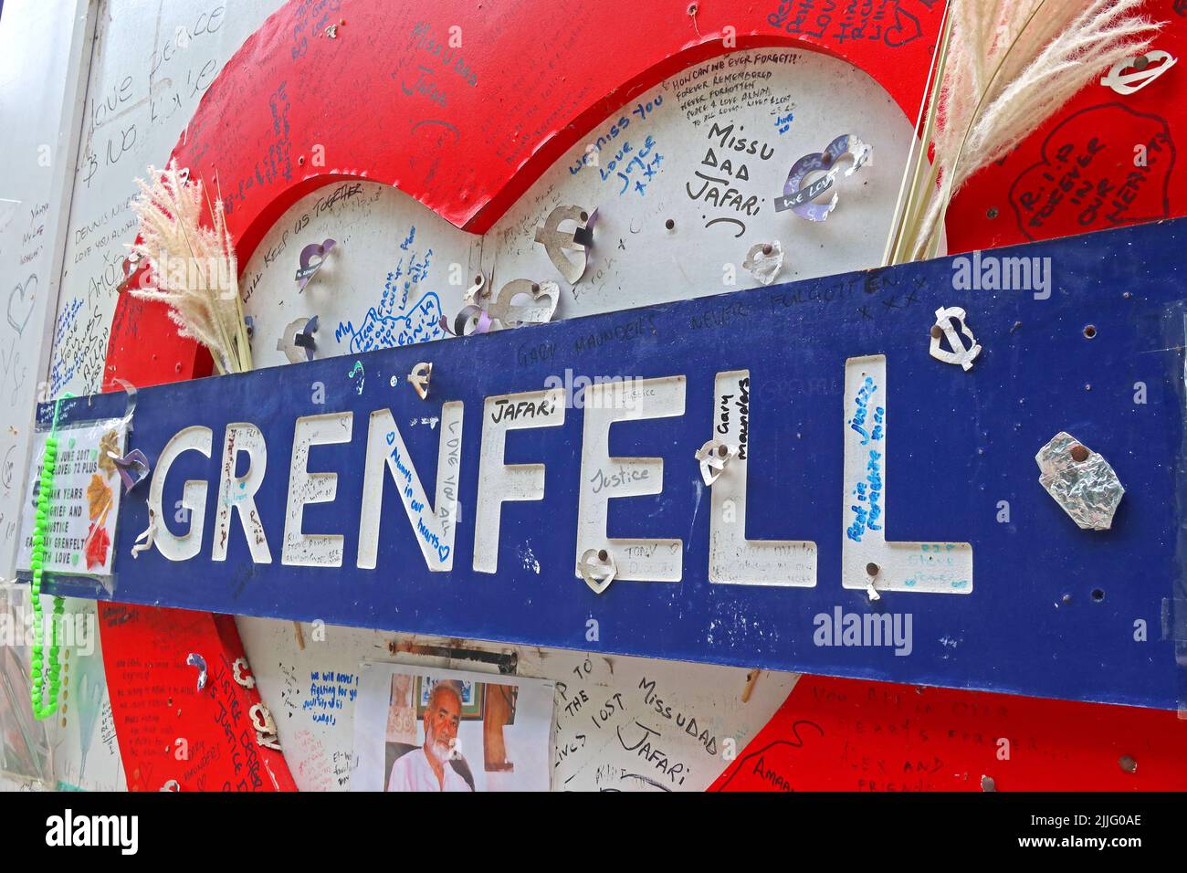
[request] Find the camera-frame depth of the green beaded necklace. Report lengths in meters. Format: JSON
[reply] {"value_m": 2.09}
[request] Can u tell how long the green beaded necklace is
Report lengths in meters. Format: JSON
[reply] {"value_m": 0.44}
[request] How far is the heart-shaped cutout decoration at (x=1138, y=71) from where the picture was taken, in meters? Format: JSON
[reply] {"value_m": 1.24}
